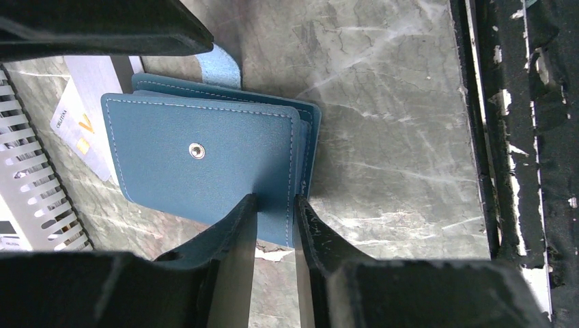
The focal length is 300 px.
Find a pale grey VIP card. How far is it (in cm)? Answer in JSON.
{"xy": [71, 124], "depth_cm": 19.4}
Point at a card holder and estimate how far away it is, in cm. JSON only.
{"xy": [218, 146], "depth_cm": 14.2}
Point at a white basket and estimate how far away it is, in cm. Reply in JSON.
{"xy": [35, 205], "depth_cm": 20.0}
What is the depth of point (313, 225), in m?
0.099
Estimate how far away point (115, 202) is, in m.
0.211
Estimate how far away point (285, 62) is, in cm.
13.5
